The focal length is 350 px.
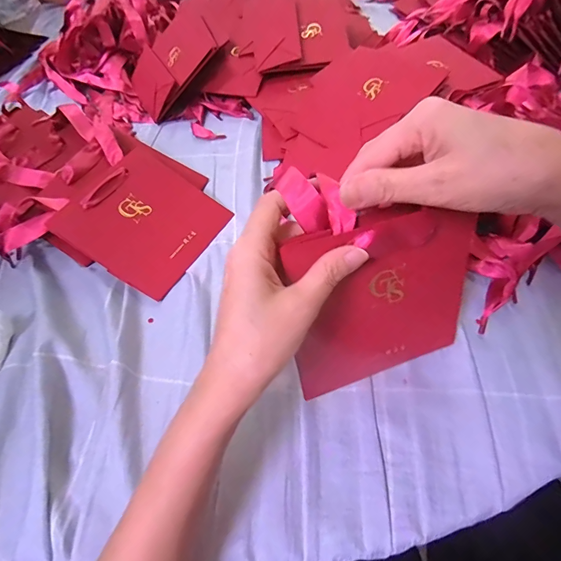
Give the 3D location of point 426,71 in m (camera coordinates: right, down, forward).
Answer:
(0.167, -0.238, 0.401)

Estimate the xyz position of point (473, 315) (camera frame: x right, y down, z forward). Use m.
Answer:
(0.175, 0.032, 0.320)

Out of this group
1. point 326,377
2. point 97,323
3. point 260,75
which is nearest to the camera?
point 326,377

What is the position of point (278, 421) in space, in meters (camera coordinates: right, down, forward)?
(-0.002, 0.113, 0.282)

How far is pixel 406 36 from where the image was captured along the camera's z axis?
56.7cm

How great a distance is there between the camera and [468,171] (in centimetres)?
17.6

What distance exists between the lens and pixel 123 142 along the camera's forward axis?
16.78 inches

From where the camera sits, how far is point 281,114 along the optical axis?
48.7 centimetres

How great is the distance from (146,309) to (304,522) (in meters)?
0.23

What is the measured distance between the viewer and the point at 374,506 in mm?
247

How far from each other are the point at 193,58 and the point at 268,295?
1.653 feet

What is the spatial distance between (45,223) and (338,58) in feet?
1.40

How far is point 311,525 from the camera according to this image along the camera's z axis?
24.1 centimetres

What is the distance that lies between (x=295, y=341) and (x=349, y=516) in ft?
0.48

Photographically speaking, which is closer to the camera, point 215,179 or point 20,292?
point 20,292

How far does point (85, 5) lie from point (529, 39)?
2.295 ft

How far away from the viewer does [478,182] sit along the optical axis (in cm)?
17.5

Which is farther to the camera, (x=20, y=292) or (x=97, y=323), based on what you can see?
(x=20, y=292)

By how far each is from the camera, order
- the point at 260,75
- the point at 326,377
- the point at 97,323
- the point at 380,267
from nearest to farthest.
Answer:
the point at 380,267
the point at 326,377
the point at 97,323
the point at 260,75

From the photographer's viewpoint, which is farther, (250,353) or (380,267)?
(380,267)

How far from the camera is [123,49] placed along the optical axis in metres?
0.61

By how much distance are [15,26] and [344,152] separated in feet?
5.01

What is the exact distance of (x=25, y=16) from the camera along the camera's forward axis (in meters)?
1.27
